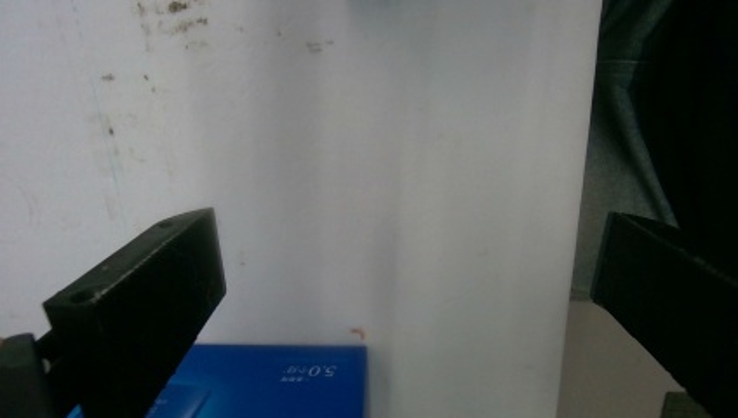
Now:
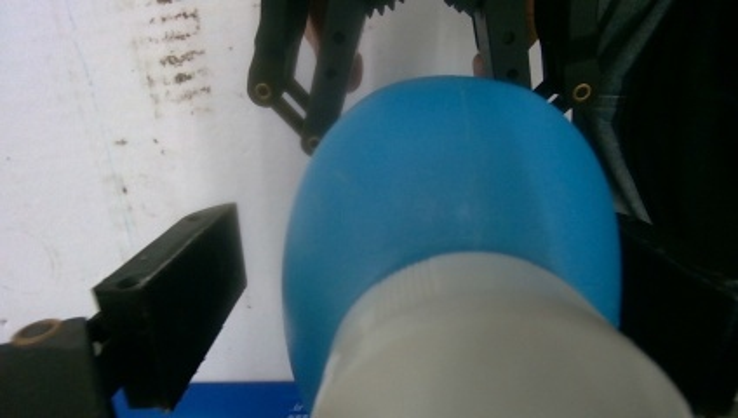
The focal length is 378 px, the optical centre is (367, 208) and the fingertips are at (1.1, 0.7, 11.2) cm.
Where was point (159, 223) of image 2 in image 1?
[148, 169]
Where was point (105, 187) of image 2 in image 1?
[89, 127]
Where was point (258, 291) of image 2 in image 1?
[254, 248]
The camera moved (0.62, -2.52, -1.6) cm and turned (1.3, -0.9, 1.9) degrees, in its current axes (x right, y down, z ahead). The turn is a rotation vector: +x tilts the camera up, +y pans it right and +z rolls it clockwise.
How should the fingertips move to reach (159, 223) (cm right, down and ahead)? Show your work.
Same point in image 1: (148, 169)
Lens distortion: small
Corrected for the turn = (148, 169) rotated by (-1.3, 0.9, -1.9) degrees = (155, 185)
Parallax in y = 185 - 223 = -38 px
Pixels from centre = 185 - 208 = -23 px
Depth = (focal length * move down - pixels from centre * move ahead) / parallax = (378 * (-2.52) - (-23) * (-1.6)) / (-38) = (-952.56 - 36.8) / (-38) = -989.36 / (-38) = 26.0 cm
Right of the camera ≈ -14.4 cm
Down from the camera ≈ 1.1 cm
From the fingertips = (right, down, depth) - fingertips = (-14.4, 1.1, 26.0) - (1.1, 0.7, 11.2) = (-15.5, 0.4, 14.8) cm
Between the fingers? no
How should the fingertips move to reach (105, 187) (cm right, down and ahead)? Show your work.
Same point in image 1: (89, 127)
Lens distortion: small
Corrected for the turn = (89, 127) rotated by (-1.3, 0.9, -1.9) degrees = (97, 146)
Parallax in y = 146 - 187 = -41 px
Pixels from centre = 146 - 208 = -62 px
Depth = (focal length * move down - pixels from centre * move ahead) / parallax = (378 * (-2.52) - (-62) * (-1.6)) / (-41) = (-952.56 - 99.2) / (-41) = -1051.76 / (-41) = 25.7 cm
Right of the camera ≈ -18.0 cm
Down from the camera ≈ -1.5 cm
From the fingertips = (right, down, depth) - fingertips = (-18.0, -1.5, 25.7) - (1.1, 0.7, 11.2) = (-19.1, -2.2, 14.5) cm
Between the fingers? no
